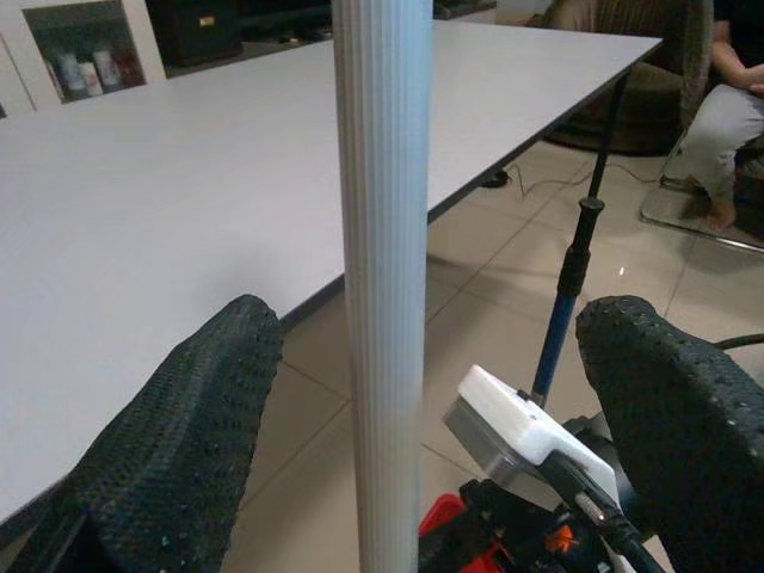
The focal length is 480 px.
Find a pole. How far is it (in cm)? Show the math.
Pixel: (382, 239)
Edges: (345, 286), (425, 286)
Size in pixels = 425 − 345 = 80 px
Actual size ≈ 1.6 cm
Depth = focal length × actual size / size in pixels = 480 × 1.6 / 80 = 9.6 cm
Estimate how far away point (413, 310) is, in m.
0.10
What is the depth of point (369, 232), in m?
0.09
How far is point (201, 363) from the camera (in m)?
0.07
